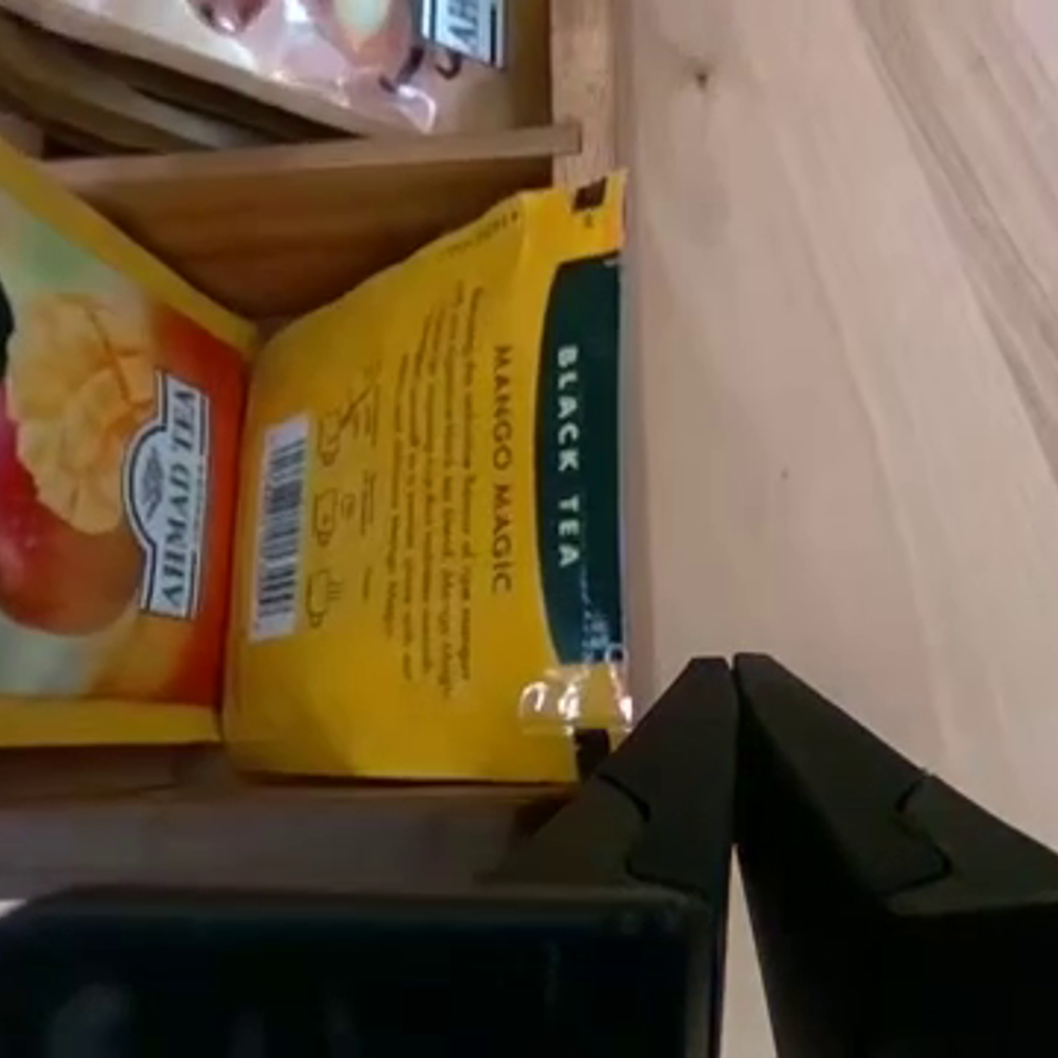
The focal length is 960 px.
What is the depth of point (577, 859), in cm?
6.3
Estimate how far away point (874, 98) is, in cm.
17.0
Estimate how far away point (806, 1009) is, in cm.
8.3
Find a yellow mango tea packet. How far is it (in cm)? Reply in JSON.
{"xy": [433, 483], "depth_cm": 10.7}
